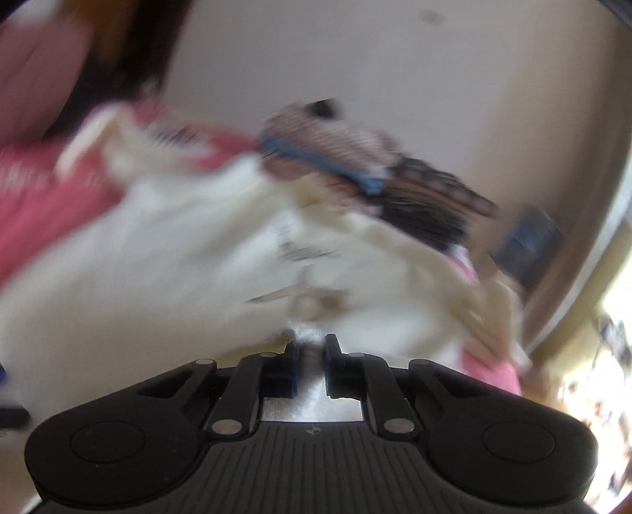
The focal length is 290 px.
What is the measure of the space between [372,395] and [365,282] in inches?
12.46

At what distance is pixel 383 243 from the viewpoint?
490 mm

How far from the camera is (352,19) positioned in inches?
44.19

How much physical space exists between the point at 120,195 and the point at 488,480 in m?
0.45

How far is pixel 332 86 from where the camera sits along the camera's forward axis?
51.78 inches

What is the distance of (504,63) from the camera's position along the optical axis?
1043 millimetres

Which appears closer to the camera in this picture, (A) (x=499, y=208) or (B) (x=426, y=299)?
(B) (x=426, y=299)

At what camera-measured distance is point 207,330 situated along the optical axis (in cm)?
23.7

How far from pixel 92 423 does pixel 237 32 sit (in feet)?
6.23

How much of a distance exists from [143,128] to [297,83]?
1.05m

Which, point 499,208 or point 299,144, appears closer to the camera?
point 299,144

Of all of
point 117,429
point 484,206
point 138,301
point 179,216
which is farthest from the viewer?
point 484,206

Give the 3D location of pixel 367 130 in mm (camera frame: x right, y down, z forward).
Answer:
(120, -339, 636)

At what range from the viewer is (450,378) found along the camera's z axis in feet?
0.26

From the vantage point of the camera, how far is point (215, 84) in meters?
1.40

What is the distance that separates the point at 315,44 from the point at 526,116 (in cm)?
120.5

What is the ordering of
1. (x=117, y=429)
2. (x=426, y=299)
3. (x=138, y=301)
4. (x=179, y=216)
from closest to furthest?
1. (x=117, y=429)
2. (x=138, y=301)
3. (x=179, y=216)
4. (x=426, y=299)

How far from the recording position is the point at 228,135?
749 mm

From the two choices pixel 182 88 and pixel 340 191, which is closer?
pixel 340 191

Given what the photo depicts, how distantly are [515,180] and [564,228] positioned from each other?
39.0 centimetres

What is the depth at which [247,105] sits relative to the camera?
143.2 centimetres

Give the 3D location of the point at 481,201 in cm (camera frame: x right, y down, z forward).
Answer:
(36.6, -16.1, 56.9)

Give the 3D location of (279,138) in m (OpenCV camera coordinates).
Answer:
(-0.078, -0.286, 0.579)
